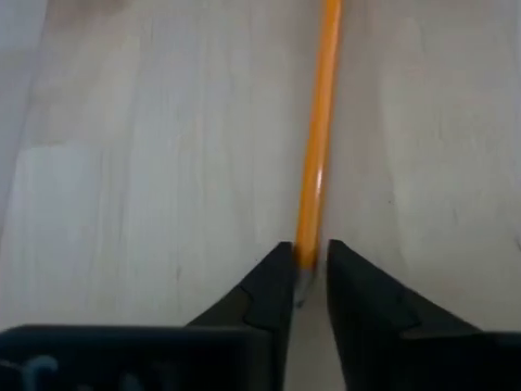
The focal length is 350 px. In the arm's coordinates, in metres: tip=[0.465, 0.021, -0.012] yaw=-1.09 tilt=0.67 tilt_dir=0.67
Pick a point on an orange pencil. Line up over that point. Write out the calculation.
Orange pencil: pixel (321, 110)
Spot straight below the gripper: (310, 260)
Gap right in the picture ≈ 0.005 m
Gap up in the picture ≈ 0.046 m
Picture right, in the arm's axes = (cos(yaw), sin(yaw)) = (cos(-1.09), sin(-1.09)) = (0.462, -0.887)
Picture up, in the arm's axes = (-sin(yaw), cos(yaw)) = (0.887, 0.462)
Move = gap right · picture right + gap up · picture up = 0.005 · (0.462, -0.887) + 0.046 · (0.887, 0.462) = (0.043, 0.017) m
New position = tip + move = (0.465, 0.021) + (0.043, 0.017) = (0.508, 0.038) m
Length of the move = √(0.043² + 0.017²) = 0.046 m
Lined up already (within 0.02 m)? 0.046 ≥ 0.02, so no
